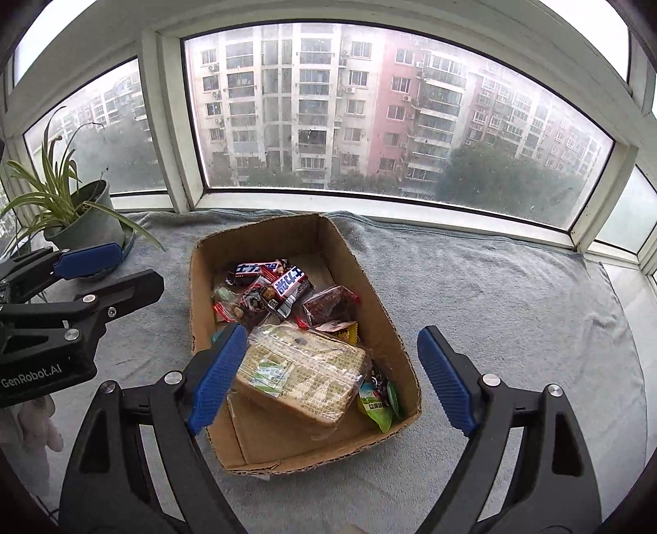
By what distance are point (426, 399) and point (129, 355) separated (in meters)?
0.347

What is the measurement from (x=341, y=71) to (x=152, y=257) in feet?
1.281

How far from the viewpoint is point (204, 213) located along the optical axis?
382mm

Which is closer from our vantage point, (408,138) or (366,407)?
(366,407)

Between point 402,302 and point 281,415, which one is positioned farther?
point 402,302

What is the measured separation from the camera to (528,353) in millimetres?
247

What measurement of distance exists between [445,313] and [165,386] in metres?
0.307

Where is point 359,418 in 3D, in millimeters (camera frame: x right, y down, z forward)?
(28, 149, 203)

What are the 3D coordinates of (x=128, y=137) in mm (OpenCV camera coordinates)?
(-378, -228, 319)

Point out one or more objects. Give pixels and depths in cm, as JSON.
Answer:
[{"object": "cracker pack", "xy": [302, 372], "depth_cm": 19.8}, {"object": "cardboard box", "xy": [372, 296], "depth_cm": 23.9}]

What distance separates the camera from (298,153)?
0.370m

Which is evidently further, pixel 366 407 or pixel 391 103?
pixel 391 103

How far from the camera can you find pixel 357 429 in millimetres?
196

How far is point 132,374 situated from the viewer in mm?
205

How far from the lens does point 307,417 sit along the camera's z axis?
0.177 metres

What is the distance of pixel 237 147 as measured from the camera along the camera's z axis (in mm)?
359

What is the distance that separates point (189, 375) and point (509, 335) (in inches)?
14.07

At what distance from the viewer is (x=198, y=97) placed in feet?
0.952
